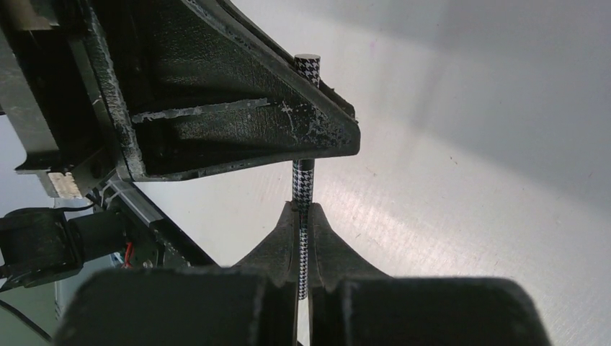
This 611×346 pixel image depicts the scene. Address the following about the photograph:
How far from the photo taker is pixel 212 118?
111 millimetres

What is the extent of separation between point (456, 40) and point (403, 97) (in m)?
0.042

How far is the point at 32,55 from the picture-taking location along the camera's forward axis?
0.262ft

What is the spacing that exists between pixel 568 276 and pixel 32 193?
0.839 metres

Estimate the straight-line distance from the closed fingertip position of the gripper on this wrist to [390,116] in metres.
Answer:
0.093

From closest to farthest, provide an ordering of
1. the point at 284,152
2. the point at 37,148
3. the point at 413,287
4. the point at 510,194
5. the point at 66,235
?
the point at 413,287, the point at 37,148, the point at 284,152, the point at 510,194, the point at 66,235

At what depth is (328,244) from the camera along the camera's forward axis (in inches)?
3.72

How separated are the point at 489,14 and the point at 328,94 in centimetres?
11.2

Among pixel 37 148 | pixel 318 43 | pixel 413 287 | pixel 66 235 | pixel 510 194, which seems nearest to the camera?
pixel 413 287

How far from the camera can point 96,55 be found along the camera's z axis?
0.282 ft

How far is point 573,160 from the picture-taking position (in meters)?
0.150

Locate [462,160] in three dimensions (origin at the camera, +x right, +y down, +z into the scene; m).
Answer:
(0.090, -0.007, 0.180)

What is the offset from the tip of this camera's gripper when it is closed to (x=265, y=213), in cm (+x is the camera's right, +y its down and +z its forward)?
(-3.8, 2.0, 13.7)

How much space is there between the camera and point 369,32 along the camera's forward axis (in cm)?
20.1

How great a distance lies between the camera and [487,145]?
0.171 m

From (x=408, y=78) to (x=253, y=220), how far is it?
187 millimetres

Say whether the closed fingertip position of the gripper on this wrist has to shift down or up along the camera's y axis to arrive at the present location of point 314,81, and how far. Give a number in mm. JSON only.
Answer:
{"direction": "up", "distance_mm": 50}

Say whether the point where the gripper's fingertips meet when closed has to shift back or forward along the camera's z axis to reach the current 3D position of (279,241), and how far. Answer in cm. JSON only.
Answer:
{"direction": "back", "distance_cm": 5.3}

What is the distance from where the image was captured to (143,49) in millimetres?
98

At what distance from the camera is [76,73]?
91 millimetres

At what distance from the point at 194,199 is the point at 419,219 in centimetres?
25.2

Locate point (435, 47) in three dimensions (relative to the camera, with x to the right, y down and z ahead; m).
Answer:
(0.074, -0.073, 0.179)

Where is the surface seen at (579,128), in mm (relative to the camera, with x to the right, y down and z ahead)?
(130, -21, 147)

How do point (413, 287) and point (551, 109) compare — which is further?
point (551, 109)

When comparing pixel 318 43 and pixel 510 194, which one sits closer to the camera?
pixel 510 194

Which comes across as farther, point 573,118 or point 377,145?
point 377,145

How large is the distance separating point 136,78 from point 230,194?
22.3 centimetres
